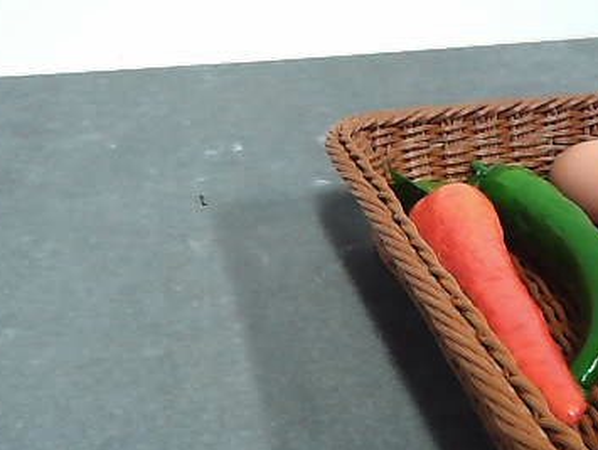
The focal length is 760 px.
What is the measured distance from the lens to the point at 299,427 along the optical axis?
0.30 meters

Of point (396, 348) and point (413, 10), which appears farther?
point (413, 10)

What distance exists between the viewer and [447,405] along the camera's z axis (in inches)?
12.37

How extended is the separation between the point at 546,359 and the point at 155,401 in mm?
156

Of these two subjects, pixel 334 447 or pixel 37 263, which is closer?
pixel 334 447

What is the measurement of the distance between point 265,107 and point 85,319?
31.5 centimetres

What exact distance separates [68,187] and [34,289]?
12.7 centimetres

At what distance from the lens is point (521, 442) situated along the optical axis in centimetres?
20.9

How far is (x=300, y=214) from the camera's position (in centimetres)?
46.8

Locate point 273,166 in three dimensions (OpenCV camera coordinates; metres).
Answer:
(-0.018, -0.041, 0.534)

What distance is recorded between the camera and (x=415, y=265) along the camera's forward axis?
0.29 m

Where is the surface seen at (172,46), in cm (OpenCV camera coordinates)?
(-12.1, -16.9, 74.2)

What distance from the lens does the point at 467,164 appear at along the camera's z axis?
1.471 ft

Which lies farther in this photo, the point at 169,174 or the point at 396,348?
the point at 169,174

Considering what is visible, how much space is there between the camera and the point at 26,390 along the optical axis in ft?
1.06

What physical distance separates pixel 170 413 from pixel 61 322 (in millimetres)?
92

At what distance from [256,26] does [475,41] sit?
219mm

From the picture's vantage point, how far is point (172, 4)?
0.72 meters

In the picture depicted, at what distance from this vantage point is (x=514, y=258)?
390mm

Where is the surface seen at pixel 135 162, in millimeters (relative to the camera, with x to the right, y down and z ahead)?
(-116, -44, 544)

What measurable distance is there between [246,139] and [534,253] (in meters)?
0.26

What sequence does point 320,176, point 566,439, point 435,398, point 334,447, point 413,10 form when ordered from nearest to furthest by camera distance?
point 566,439 < point 334,447 < point 435,398 < point 320,176 < point 413,10

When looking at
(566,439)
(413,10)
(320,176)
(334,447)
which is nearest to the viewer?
(566,439)
